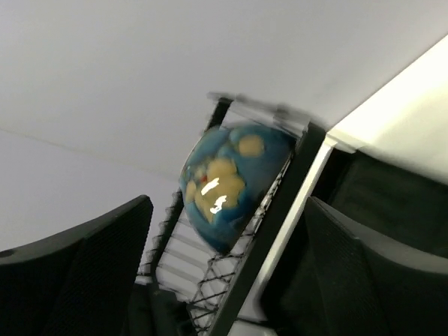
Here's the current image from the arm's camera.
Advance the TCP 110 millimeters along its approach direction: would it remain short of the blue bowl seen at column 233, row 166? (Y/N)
N
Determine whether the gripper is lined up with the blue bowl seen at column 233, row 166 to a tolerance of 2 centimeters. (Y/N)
N
